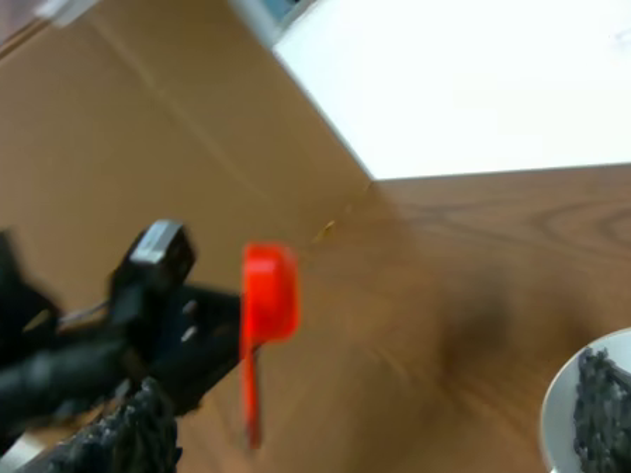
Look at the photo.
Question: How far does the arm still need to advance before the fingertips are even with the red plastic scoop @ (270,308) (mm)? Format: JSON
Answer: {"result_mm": 159}

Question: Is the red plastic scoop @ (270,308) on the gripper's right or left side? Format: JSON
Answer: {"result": "left"}

